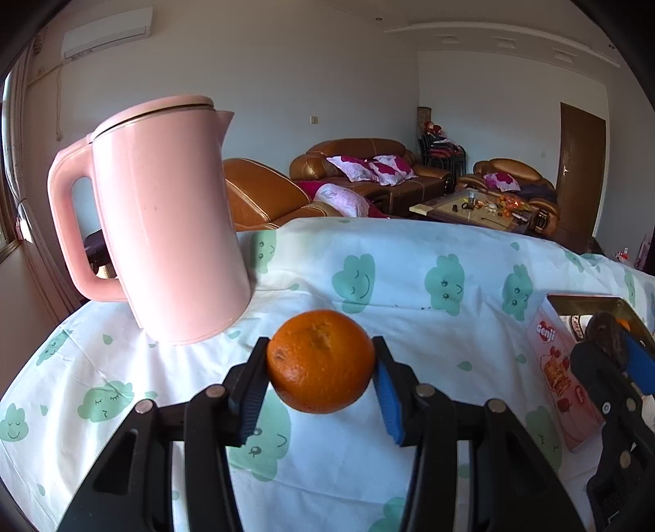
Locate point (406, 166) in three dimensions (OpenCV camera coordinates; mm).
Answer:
(1082, -1412, 2772)

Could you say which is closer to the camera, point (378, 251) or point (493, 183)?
point (378, 251)

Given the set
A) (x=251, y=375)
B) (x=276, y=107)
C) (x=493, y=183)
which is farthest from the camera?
(x=493, y=183)

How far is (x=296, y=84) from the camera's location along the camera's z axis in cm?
204.0

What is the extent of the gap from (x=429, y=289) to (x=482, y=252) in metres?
0.07

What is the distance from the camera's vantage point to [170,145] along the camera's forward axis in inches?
5.45

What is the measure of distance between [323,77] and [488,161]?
273.0cm

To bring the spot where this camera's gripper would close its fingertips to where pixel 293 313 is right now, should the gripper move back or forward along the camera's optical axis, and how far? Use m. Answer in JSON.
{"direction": "forward", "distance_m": 0.111}

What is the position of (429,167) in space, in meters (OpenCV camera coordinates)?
(1.559, -1.603, 3.066)

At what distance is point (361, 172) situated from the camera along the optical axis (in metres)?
2.13

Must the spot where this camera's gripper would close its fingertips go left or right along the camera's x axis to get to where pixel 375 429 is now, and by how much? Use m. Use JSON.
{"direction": "right", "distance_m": 0.036}

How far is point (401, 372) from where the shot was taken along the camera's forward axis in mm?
87

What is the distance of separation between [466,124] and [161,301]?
467.7cm

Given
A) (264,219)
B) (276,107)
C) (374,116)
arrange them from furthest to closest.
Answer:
1. (374,116)
2. (276,107)
3. (264,219)

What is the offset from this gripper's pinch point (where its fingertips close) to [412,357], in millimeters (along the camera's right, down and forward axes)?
(77, 30, 61)

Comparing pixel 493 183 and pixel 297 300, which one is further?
pixel 493 183

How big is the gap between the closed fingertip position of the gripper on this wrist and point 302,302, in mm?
123

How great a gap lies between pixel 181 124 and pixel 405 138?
4310 millimetres

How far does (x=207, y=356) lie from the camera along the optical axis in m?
0.20

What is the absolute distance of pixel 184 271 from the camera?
0.19 m

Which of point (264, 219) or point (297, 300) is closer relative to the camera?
point (297, 300)

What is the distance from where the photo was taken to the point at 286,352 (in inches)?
3.67

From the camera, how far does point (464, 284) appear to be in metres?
0.23

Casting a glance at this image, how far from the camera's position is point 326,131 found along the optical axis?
2.54 metres

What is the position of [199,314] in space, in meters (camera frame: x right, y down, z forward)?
(-0.110, 0.032, 0.209)

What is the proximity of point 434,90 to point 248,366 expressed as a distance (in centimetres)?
498.9

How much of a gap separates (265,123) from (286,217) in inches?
66.41
